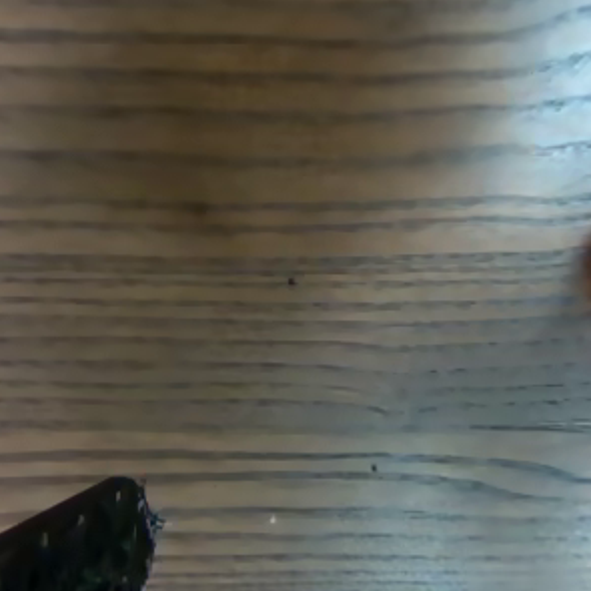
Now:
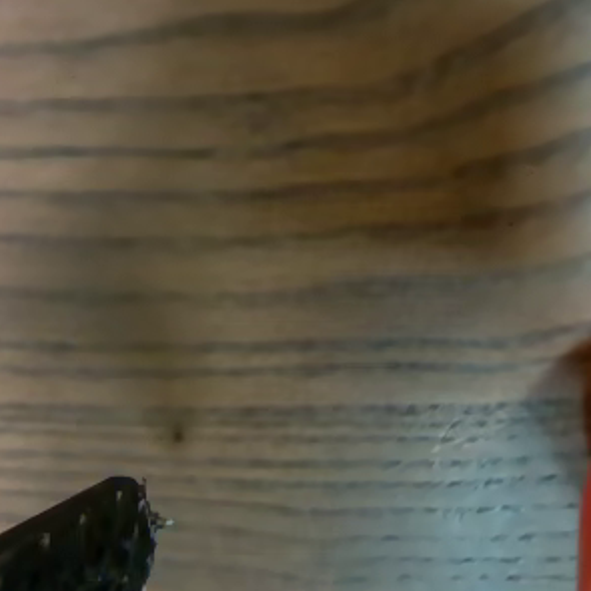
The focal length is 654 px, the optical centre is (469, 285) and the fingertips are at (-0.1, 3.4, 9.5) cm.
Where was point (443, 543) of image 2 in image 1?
[502, 373]
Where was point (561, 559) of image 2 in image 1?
out of view
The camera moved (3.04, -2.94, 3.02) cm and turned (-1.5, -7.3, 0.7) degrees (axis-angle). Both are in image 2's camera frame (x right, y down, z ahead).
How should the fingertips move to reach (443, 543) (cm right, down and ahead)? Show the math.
In image 1: (502, 373)
Lens distortion: small
Corrected for the turn = (502, 373) rotated by (1.5, 7.3, -0.7) degrees = (587, 356)
Parallax in y = 356 − 543 = -187 px
Pixels from centre = 356 − 285 = 71 px
Depth = (focal length × move down − pixels from centre × move ahead) / parallax = (654 × (-2.94) − 71 × 3.02) / (-187) = (-1922.76 − 214.42) / (-187) = -2137.18 / (-187) = 11.4 cm
Right of the camera = (x − centre x) × depth / focal length = (443 − 469) × 11.4 / 654 = -0.5 cm
Down from the camera = (y − centre y) × depth / focal length = (543 − 285) × 11.4 / 654 = 4.5 cm
Offset = (right, down, depth) − fingertips = (-0.5, 4.5, 11.4) − (-0.1, 3.4, 9.5) = (-0.4, 1.1, 1.9) cm
Would the fingertips close on that exact spot? no
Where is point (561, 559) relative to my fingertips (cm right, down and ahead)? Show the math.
In image 1: out of view, so can't triangulate
Depth by eye ≈ 11.1 cm
Right of the camera = (x − centre x) × depth / focal length = (561 − 469) × 11.1 / 654 = 1.6 cm
Down from the camera = (y − centre y) × depth / focal length = (559 − 285) × 11.1 / 654 = 4.7 cm
Offset = (right, down, depth) − fingertips = (1.6, 4.7, 11.1) − (-0.1, 3.4, 9.5) = (1.7, 1.3, 1.6) cm
Would the fingertips close on that exact spot? no
